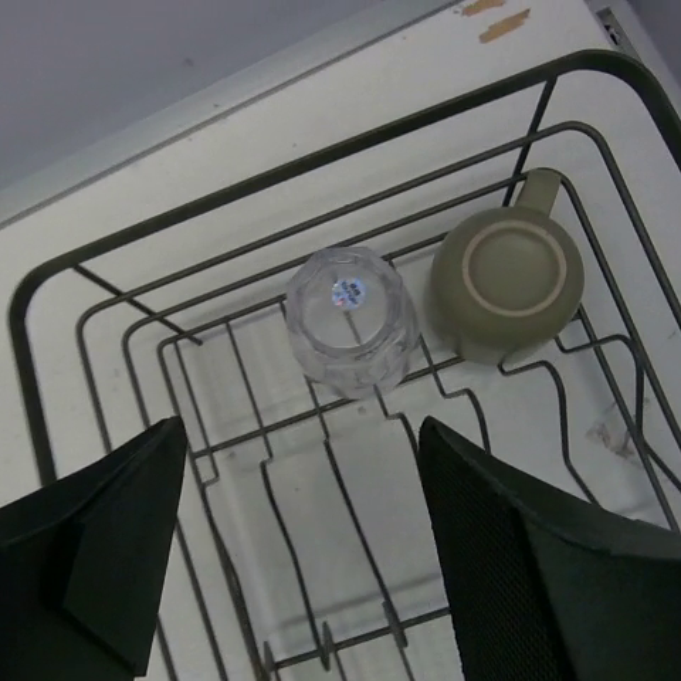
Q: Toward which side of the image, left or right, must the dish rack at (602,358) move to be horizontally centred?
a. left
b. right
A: a. left
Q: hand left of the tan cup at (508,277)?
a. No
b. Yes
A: b. Yes
